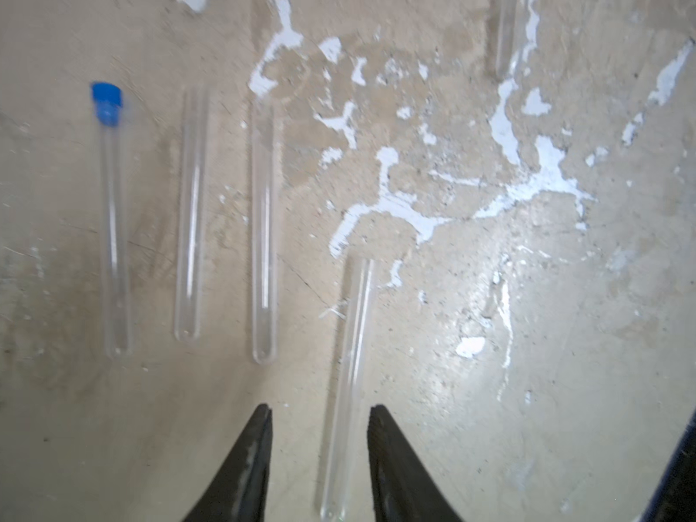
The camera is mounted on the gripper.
Question: Camera-to-blue stopper at pixel (105,101) range?
Answer: In this image, the depth of the blue stopper at pixel (105,101) is roughly 16.6 cm.

Question: How far is the unstoppered test tube at pixel (349,361) located from the spot at (65,314)?
Answer: Going straight from the unstoppered test tube at pixel (349,361) to the spot at (65,314) covers 18.8 cm.

Question: What's the camera depth reading for the unstoppered test tube at pixel (349,361)?
Answer: From the viewpoint of this photo, the unstoppered test tube at pixel (349,361) is 18.2 cm away.

Question: depth of the spot at (226,329)
Answer: Along the camera's viewing axis, the spot at (226,329) is 17.9 cm out.

Question: Can you tell how far the spot at (185,92) is from the camera?
Answer: From where the picture was taken, the spot at (185,92) is about 18.0 cm away.

